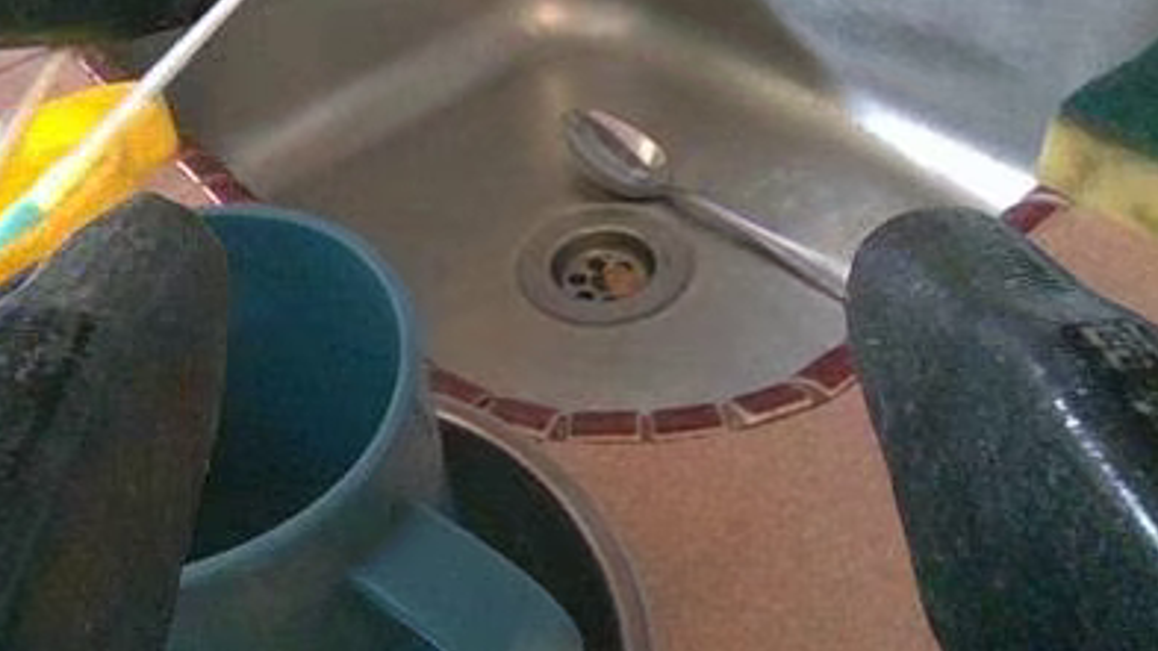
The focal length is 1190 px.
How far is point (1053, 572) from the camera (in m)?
0.069
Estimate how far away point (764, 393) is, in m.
0.289
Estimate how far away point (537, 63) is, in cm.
69.2
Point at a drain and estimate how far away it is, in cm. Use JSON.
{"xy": [602, 263], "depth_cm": 57.1}
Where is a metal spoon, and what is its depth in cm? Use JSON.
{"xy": [617, 151], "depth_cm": 61.1}
